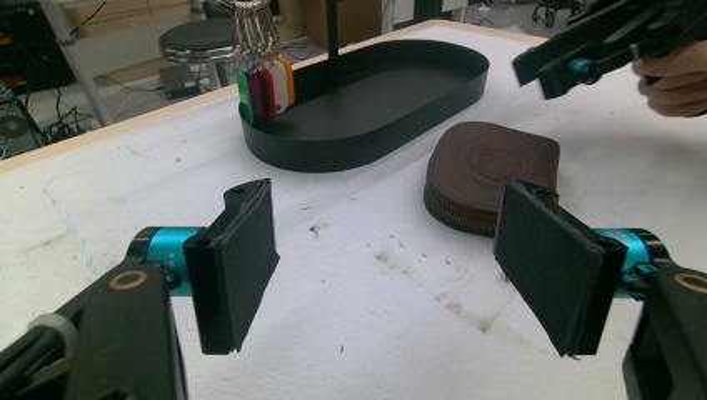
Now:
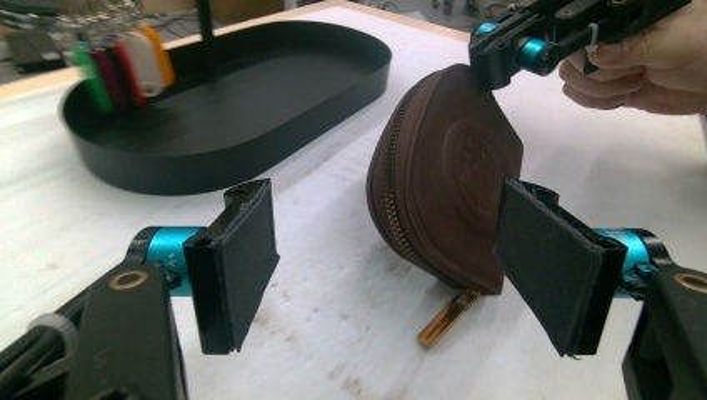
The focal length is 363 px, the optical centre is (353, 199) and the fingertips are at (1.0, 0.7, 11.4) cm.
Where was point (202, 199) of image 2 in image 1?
[334, 175]
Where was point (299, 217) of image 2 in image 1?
[409, 192]
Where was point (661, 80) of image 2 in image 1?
out of view
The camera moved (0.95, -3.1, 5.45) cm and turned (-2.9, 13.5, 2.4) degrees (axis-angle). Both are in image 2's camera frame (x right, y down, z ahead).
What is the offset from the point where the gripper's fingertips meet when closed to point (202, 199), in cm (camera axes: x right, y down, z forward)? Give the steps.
Same point in image 1: (334, 175)
Lens distortion: small
With the camera's turn undone = (334, 175) rotated by (2.9, -13.5, -2.4) degrees = (244, 158)
Disparity in x = 244 - 202 = 42 px
Pixels from centre = 244 - 353 = -109 px
Depth = (focal length * move right - pixels from centre * move ahead) / disparity = (363 * 0.95 - (-109) * 5.45) / 42 = (344.85 - (-594.05)) / 42 = 938.9 / 42 = 22.4 cm
Right of the camera = (x - centre x) * depth / focal length = (202 - 353) * 22.4 / 363 = -9.3 cm
Down from the camera = (y - centre y) * depth / focal length = (199 - 199) * 22.4 / 363 = 0.0 cm
Offset = (right, down, depth) - fingertips = (-9.3, 0.0, 22.4) - (1.0, 0.7, 11.4) = (-10.3, -0.7, 11.0) cm
Between the fingers? no
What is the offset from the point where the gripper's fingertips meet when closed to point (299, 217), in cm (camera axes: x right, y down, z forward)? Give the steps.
Same point in image 1: (409, 192)
Lens distortion: small
With the camera's turn undone = (409, 192) rotated by (2.9, -13.5, -2.4) degrees = (322, 173)
Disparity in y = 173 - 217 = -44 px
Pixels from centre = 173 - 199 = -26 px
Depth = (focal length * move down - pixels from centre * move ahead) / disparity = (363 * (-3.1) - (-26) * 5.45) / (-44) = (-1125.3 - (-141.7)) / (-44) = -983.6 / (-44) = 22.4 cm
Right of the camera = (x - centre x) * depth / focal length = (299 - 353) * 22.4 / 363 = -3.3 cm
Down from the camera = (y - centre y) * depth / focal length = (217 - 199) * 22.4 / 363 = 1.1 cm
Offset = (right, down, depth) - fingertips = (-3.3, 1.1, 22.4) - (1.0, 0.7, 11.4) = (-4.3, 0.4, 11.0) cm
Between the fingers? no
